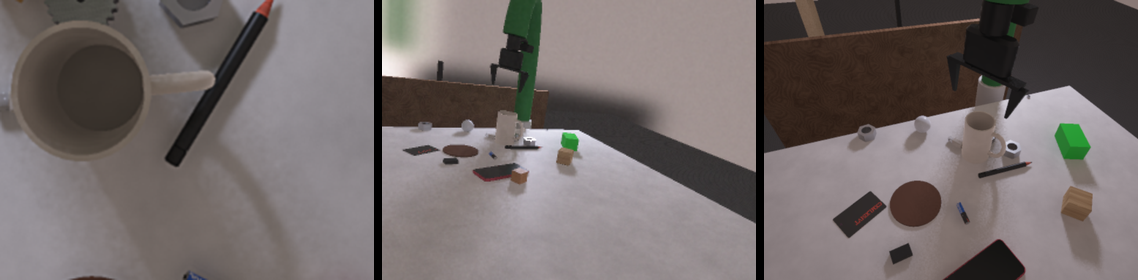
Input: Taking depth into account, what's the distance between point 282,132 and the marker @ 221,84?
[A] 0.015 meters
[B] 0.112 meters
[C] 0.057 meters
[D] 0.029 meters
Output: C
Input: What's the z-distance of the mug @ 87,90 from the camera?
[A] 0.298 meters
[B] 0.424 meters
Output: A
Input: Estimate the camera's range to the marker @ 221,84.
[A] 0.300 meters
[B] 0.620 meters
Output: A
